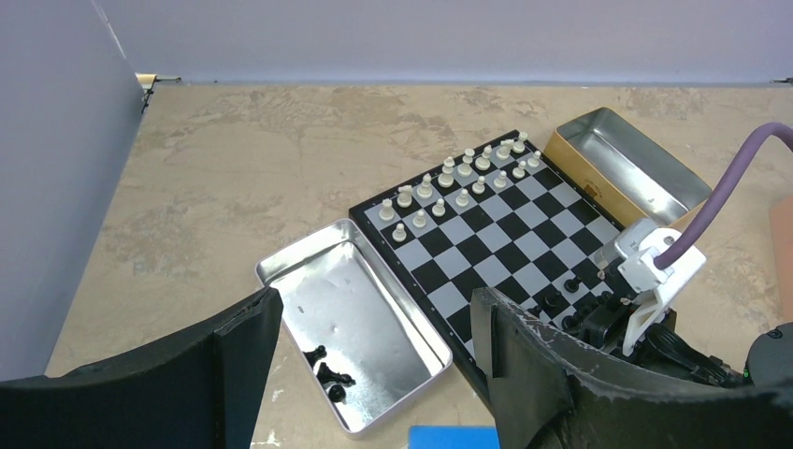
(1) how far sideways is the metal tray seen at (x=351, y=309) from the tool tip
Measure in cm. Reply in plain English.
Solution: I need to move sideways to line up with the metal tray seen at (x=351, y=309), and the move is 4.7 centimetres left.
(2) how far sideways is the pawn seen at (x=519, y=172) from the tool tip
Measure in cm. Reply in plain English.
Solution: I need to move sideways to line up with the pawn seen at (x=519, y=172), and the move is 16.3 centimetres right.
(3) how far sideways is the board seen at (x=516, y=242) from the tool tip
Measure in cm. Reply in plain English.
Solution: I need to move sideways to line up with the board seen at (x=516, y=242), and the move is 14.3 centimetres right.
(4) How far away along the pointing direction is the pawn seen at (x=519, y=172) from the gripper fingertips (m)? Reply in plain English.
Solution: Looking down the gripper's axis, the fingertips are behind the pawn seen at (x=519, y=172) by 0.331 metres.
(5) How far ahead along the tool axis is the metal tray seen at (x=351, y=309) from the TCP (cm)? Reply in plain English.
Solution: The axial distance from the jaws to the metal tray seen at (x=351, y=309) is 14.5 centimetres.
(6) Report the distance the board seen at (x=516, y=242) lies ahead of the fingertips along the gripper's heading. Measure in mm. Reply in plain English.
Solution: The along-axis distance from the fingertips to the board seen at (x=516, y=242) works out to 226 millimetres.
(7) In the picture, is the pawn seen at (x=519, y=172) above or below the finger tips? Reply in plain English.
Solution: In the picture, the pawn seen at (x=519, y=172) is above the finger tips.
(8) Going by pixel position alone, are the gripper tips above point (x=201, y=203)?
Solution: No.
